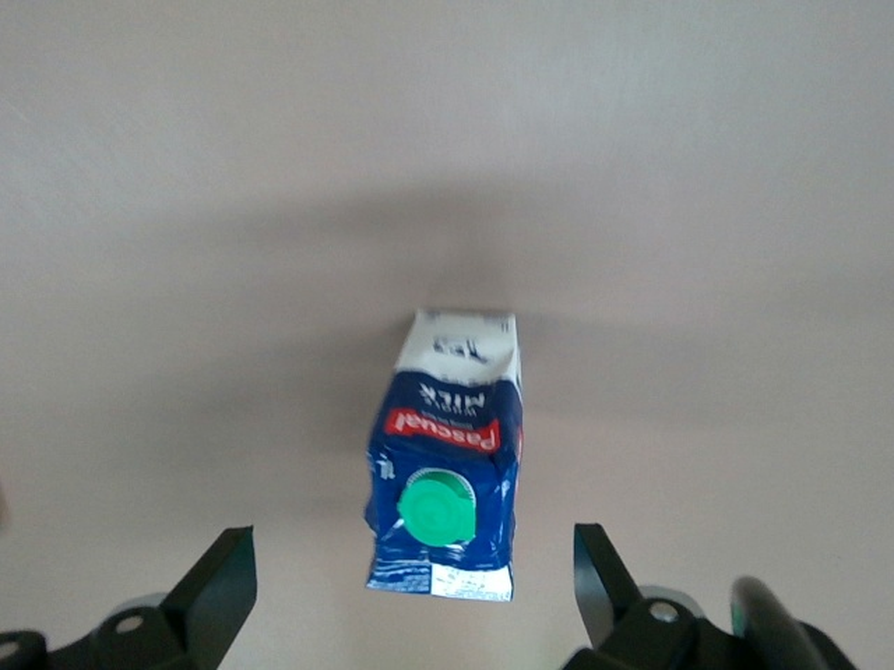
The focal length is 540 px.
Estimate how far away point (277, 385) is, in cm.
44.8
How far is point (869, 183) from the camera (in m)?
0.36
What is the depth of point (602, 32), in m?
0.34
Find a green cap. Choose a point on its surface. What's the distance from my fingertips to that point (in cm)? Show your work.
Where the fingertips would meet: at (414, 533), depth ≈ 16.4 cm
Green cap: at (436, 505), depth ≈ 24.7 cm
Forward = object depth - fingertip depth = 24.7 - 16.4 = 8.3 cm
Right of the fingertips ≈ 0.4 cm
Down from the fingertips ≈ 1.7 cm
Total distance = sqrt(forward^2 + right^2 + down^2) = sqrt(8.3^2 + 0.4^2 + 1.7^2) = 8.5 cm
